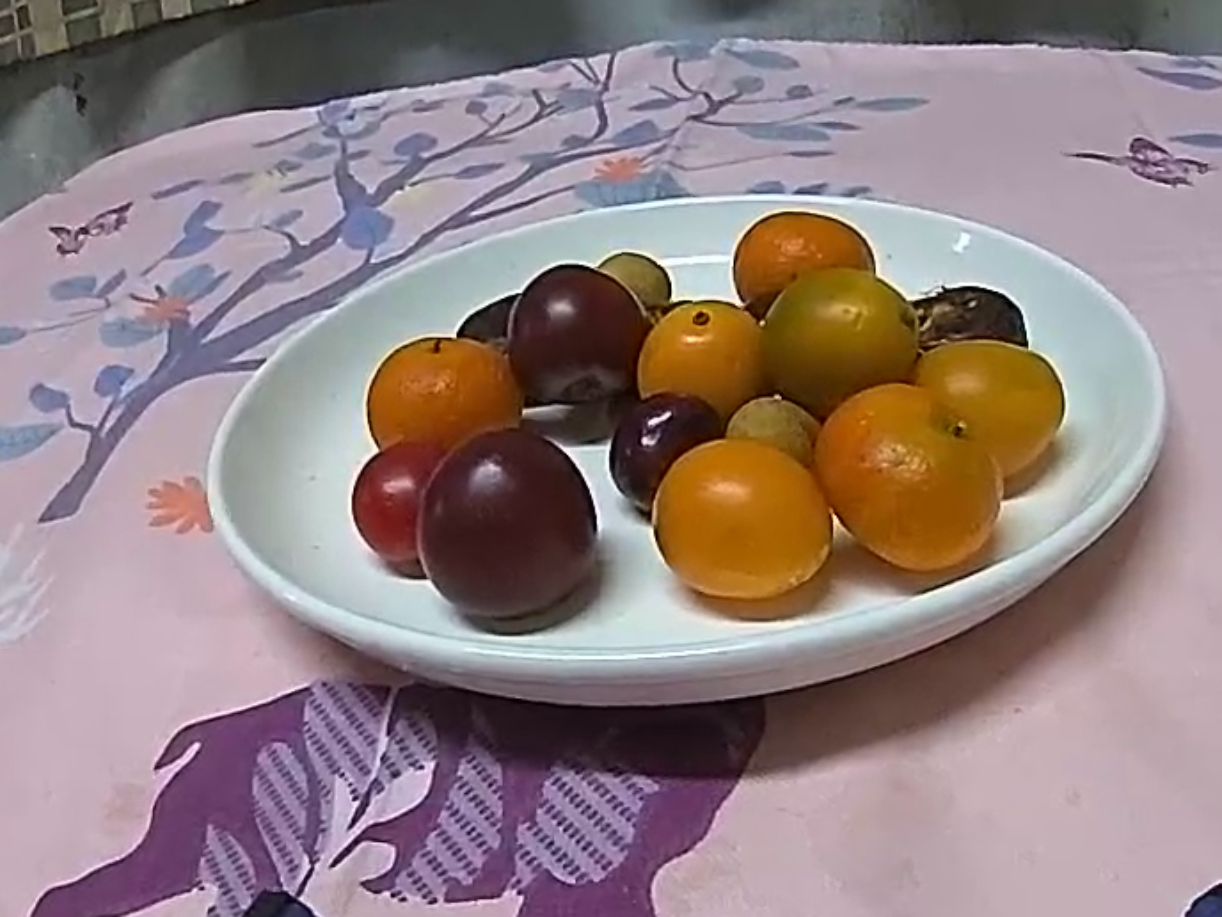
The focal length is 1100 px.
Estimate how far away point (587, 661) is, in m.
0.19
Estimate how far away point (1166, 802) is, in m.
0.20
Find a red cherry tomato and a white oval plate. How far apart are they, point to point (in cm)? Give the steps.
Red cherry tomato: at (398, 494), depth ≈ 25.1 cm
White oval plate: at (285, 503), depth ≈ 27.3 cm
Offset in the image plane ≈ 4.1 cm
Depth offset = 27.3 - 25.1 = 2.2 cm
Distance = √(offset in the image plane² + depth offset²) = √(4.1² + 2.2²) = 4.7 cm
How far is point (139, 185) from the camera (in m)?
0.61
